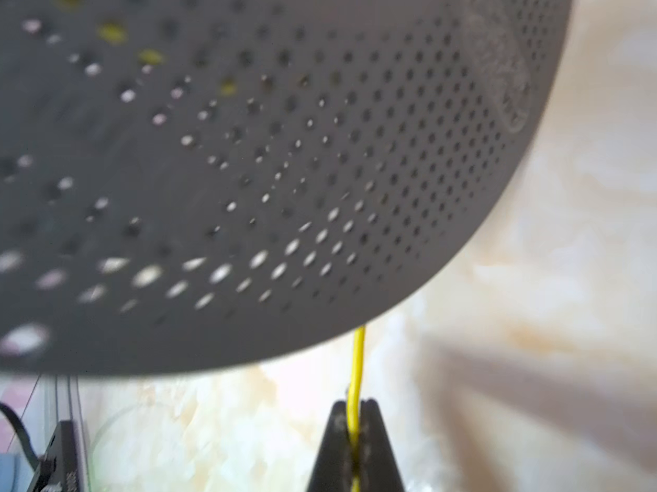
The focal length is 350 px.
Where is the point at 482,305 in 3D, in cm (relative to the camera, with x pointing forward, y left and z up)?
(11.0, -4.9, -1.8)

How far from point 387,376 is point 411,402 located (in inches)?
0.49

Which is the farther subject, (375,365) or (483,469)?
(375,365)

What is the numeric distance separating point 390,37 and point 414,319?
90 millimetres

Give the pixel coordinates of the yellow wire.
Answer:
[358, 362]

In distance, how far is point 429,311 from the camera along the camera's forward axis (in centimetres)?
12.3

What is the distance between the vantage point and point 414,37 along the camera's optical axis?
0.067 metres

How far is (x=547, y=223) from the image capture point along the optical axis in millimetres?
101

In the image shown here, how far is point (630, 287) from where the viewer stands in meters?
0.084

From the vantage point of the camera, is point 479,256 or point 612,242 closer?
point 612,242

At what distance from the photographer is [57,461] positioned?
345 millimetres

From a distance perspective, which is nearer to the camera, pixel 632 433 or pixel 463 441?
pixel 632 433

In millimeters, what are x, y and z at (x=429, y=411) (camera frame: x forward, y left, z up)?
(114, -33, -49)

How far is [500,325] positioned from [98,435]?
351 millimetres

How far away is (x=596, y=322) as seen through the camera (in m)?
0.087

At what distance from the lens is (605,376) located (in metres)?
0.083

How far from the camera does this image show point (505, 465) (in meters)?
0.095

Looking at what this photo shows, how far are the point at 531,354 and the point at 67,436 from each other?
424 millimetres
